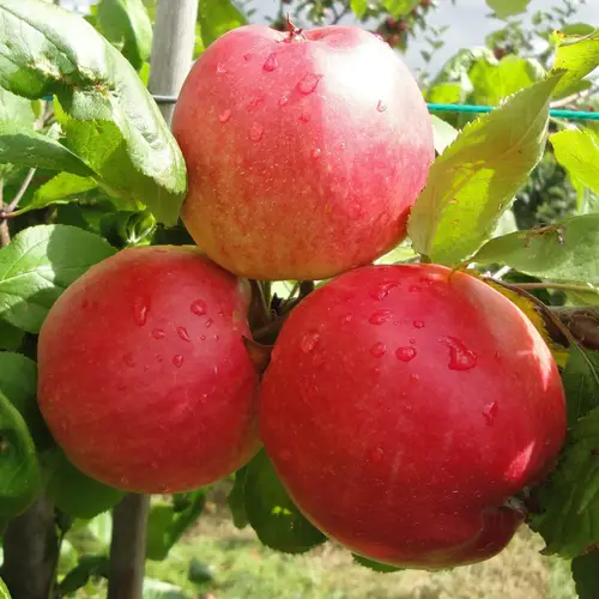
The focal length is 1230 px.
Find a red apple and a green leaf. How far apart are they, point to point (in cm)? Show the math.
Red apple: at (412, 413), depth ≈ 31.8 cm
Green leaf: at (480, 175), depth ≈ 33.2 cm
Difference in the image plane ≈ 6.6 cm
Depth difference = 33.2 - 31.8 = 1.4 cm
Straight-line distance = √(difference in the image plane² + depth difference²) = √(6.6² + 1.4²) = 6.7 cm
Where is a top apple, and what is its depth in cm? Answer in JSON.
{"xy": [300, 150], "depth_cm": 33.6}
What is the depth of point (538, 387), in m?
0.329
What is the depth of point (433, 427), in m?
0.317
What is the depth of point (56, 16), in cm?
30.4
